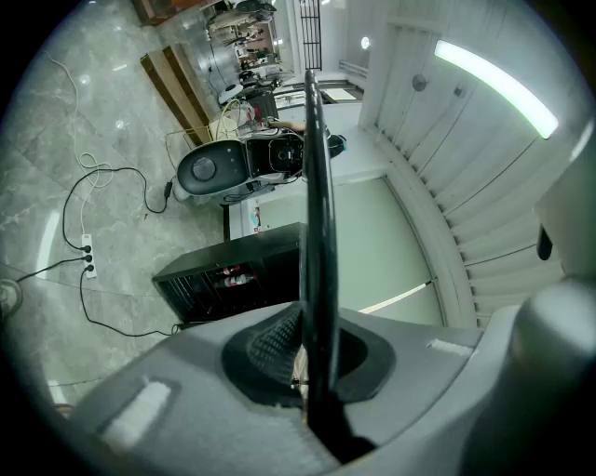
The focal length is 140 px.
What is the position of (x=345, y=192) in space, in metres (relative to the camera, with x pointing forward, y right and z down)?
(1.992, 0.668, -0.616)

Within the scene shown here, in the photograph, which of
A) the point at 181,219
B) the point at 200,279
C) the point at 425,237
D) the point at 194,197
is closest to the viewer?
the point at 200,279

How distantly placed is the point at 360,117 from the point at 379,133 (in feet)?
1.68

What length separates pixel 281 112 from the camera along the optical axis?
2440 millimetres

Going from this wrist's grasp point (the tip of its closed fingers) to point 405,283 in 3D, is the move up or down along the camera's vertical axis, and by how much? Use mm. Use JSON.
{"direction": "down", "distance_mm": 608}

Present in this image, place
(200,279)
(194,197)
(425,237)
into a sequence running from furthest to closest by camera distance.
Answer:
(425,237)
(194,197)
(200,279)

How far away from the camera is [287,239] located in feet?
2.31

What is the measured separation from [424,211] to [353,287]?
1.45 metres

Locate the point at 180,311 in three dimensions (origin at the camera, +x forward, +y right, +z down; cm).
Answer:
(74.3, -84.7, 55.2)

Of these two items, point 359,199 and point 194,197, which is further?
point 359,199

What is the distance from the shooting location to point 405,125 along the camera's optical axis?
1514 millimetres

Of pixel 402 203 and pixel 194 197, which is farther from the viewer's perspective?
pixel 402 203

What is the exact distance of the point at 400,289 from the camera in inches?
61.76

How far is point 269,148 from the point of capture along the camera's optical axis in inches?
34.66

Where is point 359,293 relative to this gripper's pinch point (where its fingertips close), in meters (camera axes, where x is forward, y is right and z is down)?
(1.493, 0.739, 0.685)

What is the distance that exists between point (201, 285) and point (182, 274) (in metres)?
0.21

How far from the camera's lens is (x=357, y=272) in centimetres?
167.6

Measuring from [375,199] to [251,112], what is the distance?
2236mm

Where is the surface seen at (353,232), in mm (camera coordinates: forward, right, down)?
(1822, 717, -19)

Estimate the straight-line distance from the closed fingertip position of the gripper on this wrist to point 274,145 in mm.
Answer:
1031

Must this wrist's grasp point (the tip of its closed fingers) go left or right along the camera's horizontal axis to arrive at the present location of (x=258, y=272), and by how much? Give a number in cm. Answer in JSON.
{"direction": "left", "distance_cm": 29.8}

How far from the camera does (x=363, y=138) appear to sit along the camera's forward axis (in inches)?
81.45

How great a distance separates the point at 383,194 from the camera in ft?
6.43

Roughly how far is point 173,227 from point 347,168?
214.3cm

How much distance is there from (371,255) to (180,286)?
6.535ft

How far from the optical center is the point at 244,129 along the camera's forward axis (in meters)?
1.63

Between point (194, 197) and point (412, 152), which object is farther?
point (412, 152)
